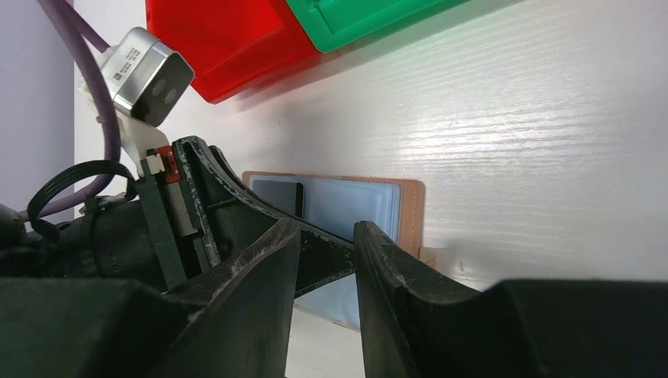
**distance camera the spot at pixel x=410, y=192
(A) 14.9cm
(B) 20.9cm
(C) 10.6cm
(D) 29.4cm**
(B) 20.9cm

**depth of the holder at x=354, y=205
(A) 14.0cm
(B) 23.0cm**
(B) 23.0cm

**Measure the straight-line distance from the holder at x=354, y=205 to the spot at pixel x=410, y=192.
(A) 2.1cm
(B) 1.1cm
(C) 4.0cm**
(C) 4.0cm

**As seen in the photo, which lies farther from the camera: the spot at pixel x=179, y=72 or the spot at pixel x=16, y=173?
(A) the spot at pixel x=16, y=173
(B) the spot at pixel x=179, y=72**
(A) the spot at pixel x=16, y=173

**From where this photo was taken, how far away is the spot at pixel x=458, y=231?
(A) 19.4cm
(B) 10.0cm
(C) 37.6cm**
(A) 19.4cm

